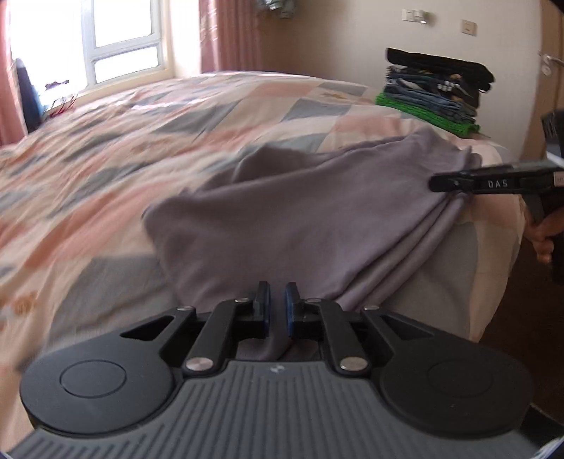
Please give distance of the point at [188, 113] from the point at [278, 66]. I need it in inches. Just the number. 75.3
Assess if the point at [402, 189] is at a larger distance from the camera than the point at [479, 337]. yep
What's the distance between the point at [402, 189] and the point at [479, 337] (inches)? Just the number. 6.5
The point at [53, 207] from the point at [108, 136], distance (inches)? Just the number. 12.1
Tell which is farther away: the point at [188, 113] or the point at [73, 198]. point at [188, 113]
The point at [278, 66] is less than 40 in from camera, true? nope
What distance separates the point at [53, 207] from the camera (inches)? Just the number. 11.8
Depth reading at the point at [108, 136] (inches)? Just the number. 20.8
